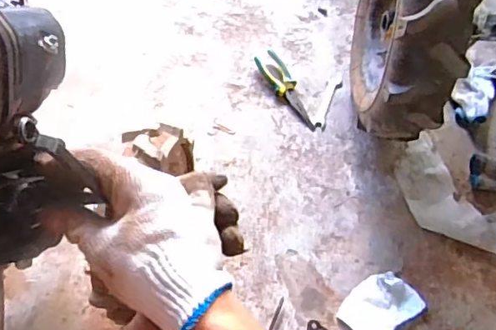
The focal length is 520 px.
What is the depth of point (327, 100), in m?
1.197
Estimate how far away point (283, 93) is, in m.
1.191
